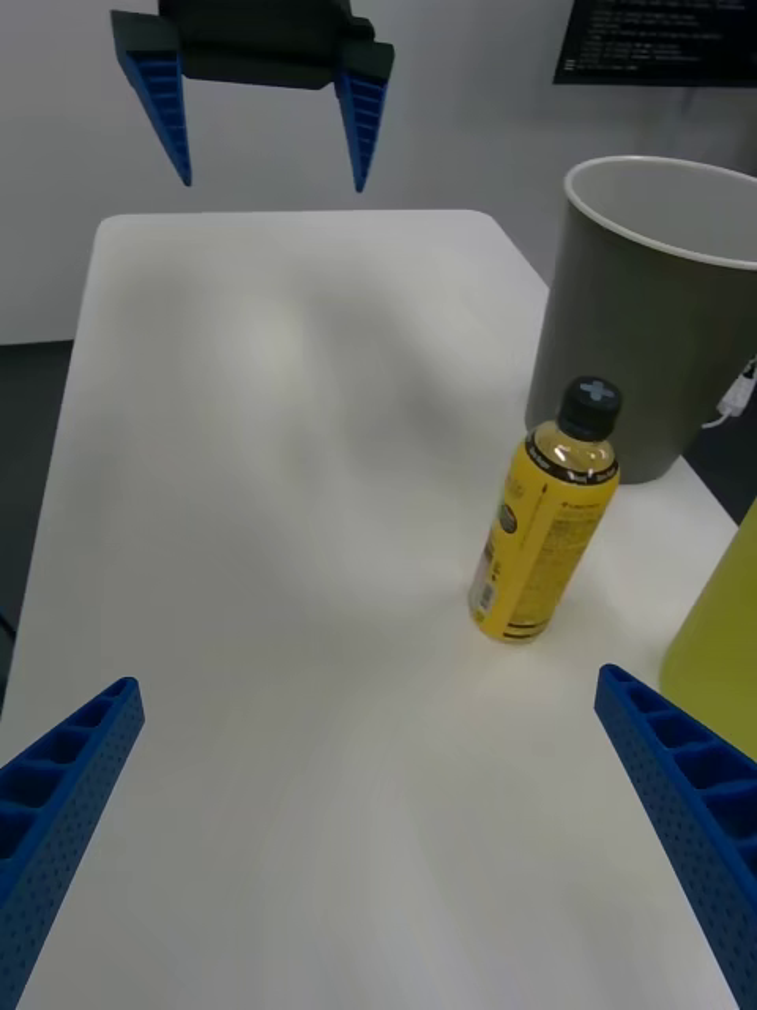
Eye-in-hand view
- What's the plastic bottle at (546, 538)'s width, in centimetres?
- It measures about 5.7 centimetres.
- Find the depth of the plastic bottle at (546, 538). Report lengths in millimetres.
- Depth: 371 millimetres.
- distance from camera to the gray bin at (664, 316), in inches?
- Its depth is about 17.7 inches.
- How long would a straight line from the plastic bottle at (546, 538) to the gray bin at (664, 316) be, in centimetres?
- Estimated: 20.7 centimetres.
